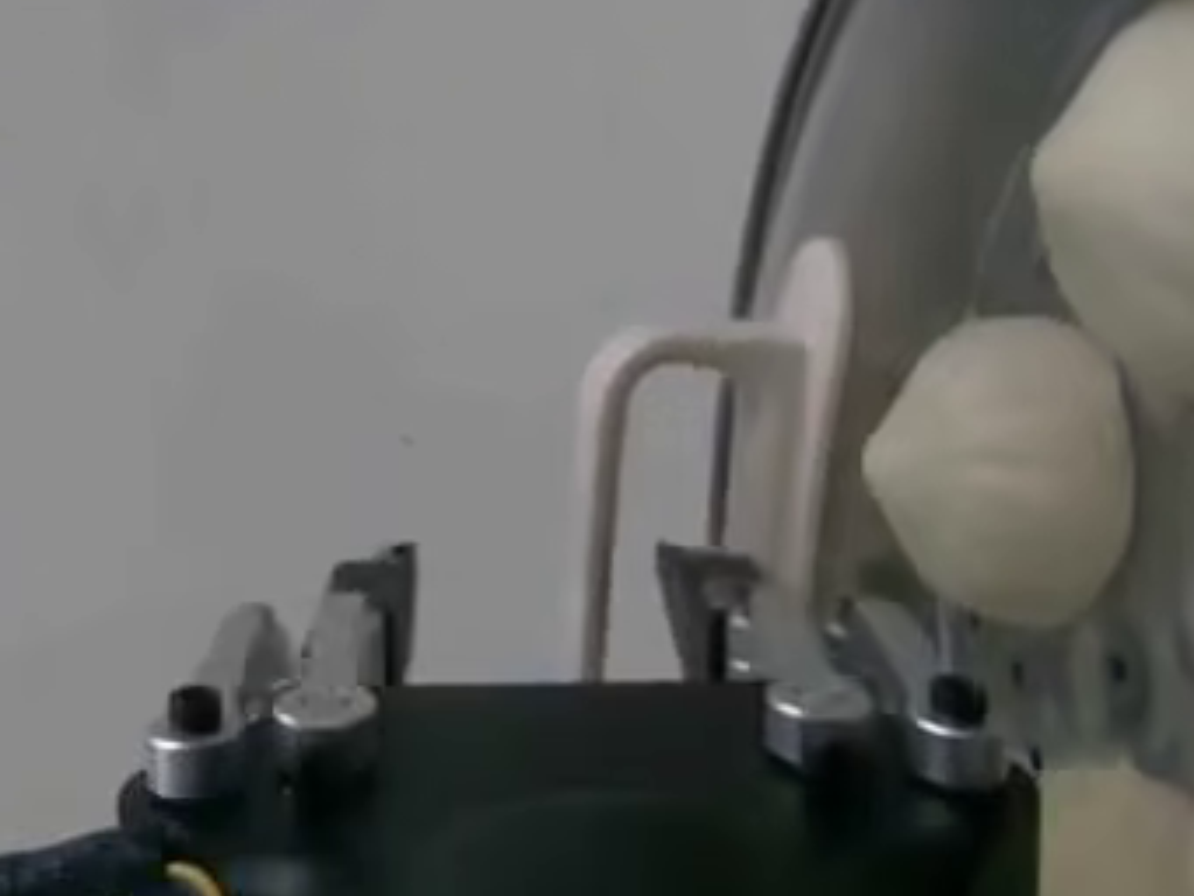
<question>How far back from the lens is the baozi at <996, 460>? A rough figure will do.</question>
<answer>About 26 cm.</answer>
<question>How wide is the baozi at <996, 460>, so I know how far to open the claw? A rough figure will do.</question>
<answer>My estimate is 6 cm.</answer>
